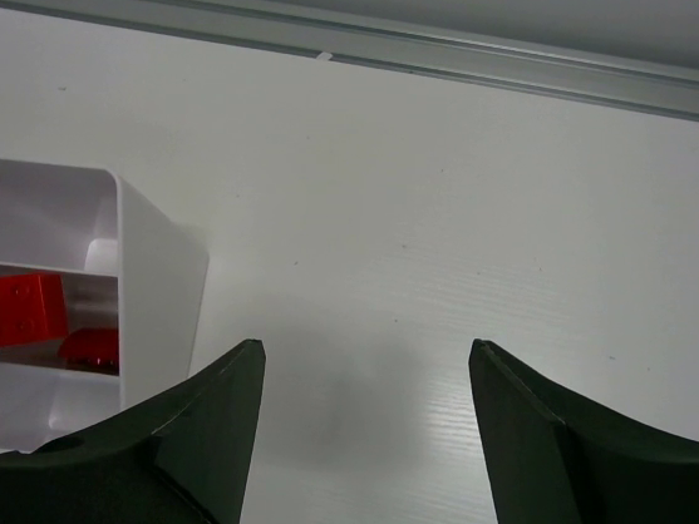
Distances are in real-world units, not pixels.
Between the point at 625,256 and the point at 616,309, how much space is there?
40 millimetres

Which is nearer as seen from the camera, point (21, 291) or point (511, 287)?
point (21, 291)

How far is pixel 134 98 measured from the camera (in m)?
0.404

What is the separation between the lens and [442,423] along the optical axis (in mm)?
328

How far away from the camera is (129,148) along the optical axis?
1.290ft

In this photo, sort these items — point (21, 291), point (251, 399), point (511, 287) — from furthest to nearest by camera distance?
point (511, 287)
point (21, 291)
point (251, 399)

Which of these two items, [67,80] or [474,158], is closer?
[474,158]

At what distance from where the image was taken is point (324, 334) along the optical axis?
1.141 ft

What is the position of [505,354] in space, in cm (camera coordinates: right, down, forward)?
(4.1, 2.4, 12.6)

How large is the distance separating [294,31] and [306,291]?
0.227 m

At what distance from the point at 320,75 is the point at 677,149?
0.282 meters

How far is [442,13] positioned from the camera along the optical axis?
411 mm

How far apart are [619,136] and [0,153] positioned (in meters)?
0.480

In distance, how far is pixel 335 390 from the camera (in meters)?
0.338

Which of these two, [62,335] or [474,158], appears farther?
[474,158]

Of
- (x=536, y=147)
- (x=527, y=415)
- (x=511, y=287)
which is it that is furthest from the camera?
(x=536, y=147)

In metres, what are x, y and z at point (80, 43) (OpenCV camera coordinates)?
(-0.219, -0.179, 0.419)

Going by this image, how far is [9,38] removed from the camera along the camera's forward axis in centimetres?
42.4

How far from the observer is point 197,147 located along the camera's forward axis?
0.390 metres

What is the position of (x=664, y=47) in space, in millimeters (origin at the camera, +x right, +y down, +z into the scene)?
(258, -176, 393)

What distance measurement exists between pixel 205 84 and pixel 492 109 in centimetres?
22.8

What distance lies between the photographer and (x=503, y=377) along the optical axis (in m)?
0.111

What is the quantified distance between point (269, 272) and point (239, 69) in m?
0.170
